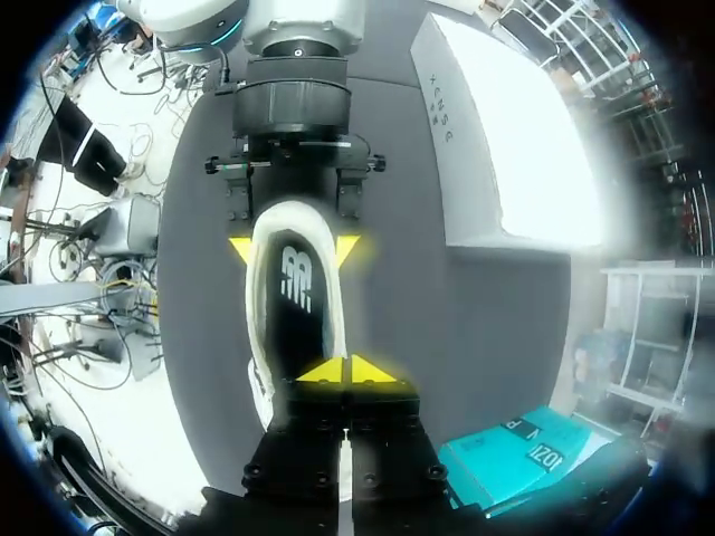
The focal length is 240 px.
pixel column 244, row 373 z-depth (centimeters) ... 24
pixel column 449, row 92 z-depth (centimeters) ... 21
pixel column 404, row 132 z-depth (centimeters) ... 27
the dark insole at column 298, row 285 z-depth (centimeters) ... 22
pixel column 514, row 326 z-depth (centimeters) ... 30
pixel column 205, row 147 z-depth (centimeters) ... 24
